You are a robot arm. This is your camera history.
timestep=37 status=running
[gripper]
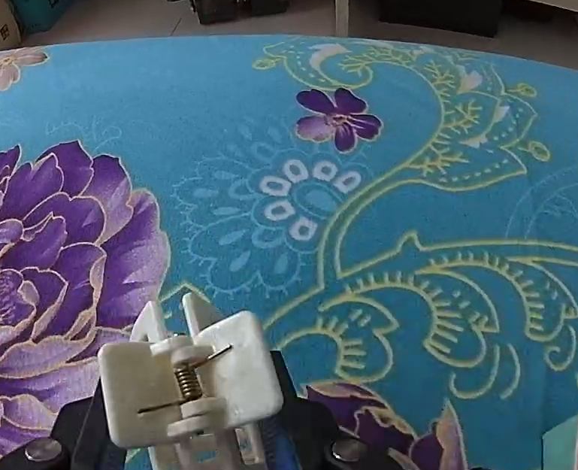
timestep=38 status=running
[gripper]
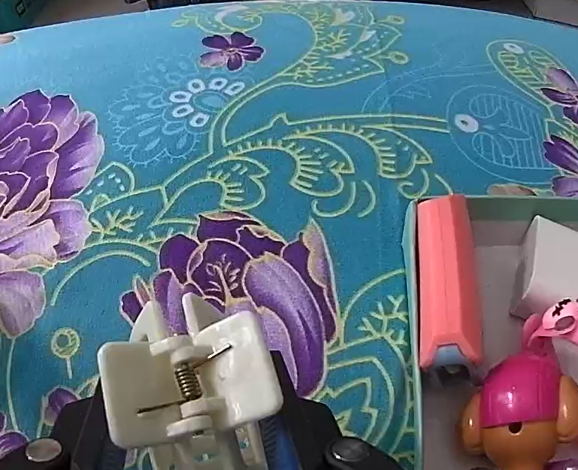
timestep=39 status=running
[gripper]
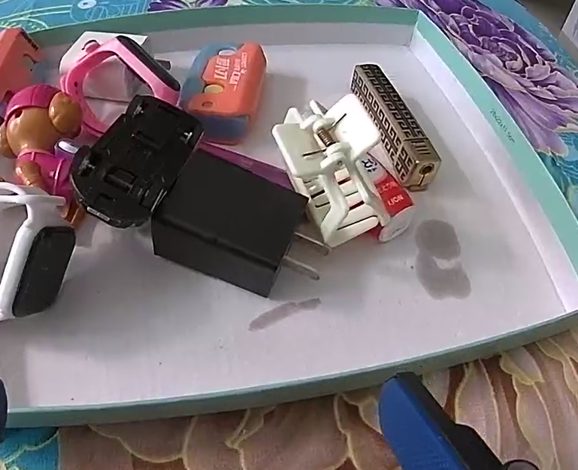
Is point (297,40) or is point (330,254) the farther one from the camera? Point (297,40)
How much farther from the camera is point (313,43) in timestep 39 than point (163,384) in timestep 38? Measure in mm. 207 mm
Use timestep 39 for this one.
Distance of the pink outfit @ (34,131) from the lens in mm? 182 mm
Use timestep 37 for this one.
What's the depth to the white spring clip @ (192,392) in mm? 90 mm
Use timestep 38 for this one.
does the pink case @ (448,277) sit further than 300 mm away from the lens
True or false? False
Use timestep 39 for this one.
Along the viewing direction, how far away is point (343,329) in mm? 184 mm
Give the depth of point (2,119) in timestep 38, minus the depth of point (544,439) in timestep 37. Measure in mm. 136 mm
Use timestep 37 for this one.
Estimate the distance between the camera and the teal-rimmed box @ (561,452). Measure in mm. 128 mm
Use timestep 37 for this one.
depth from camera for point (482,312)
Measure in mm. 175 mm
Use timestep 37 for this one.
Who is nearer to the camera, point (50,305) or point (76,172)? Point (50,305)
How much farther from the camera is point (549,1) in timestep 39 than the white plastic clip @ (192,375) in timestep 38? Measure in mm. 1556 mm
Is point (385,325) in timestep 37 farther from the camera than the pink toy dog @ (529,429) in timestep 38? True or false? True
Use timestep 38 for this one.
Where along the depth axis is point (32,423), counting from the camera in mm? 157 mm
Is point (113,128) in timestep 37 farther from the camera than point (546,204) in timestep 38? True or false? True
